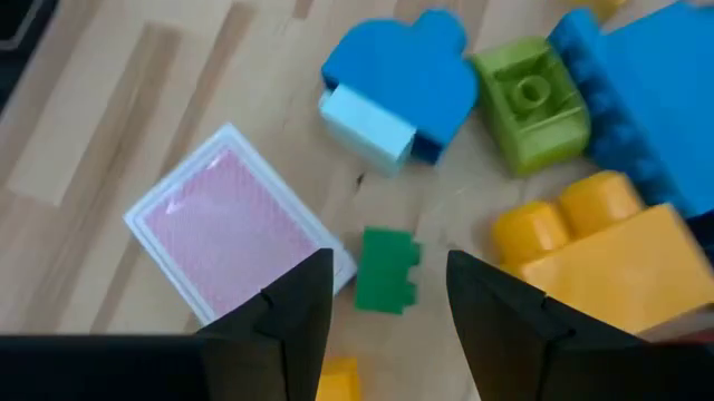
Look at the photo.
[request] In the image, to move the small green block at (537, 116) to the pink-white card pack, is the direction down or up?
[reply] Down.
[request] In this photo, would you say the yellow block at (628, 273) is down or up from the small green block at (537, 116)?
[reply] Down.
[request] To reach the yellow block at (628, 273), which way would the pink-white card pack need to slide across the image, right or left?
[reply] Right.
